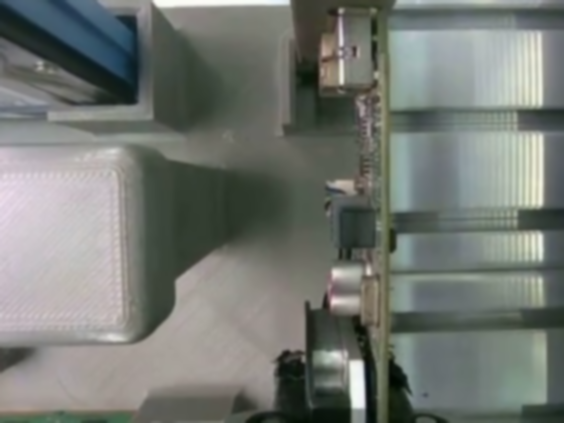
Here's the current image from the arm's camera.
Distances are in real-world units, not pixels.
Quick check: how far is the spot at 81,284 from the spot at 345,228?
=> 62 mm
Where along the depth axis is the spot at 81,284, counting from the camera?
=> 79 mm
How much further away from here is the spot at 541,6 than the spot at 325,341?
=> 90 mm
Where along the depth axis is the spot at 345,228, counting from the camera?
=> 126 mm
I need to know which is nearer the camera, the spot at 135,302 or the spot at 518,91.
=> The spot at 135,302
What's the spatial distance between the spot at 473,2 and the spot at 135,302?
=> 192 mm
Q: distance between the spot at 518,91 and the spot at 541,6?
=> 34 mm
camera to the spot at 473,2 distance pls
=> 217 mm
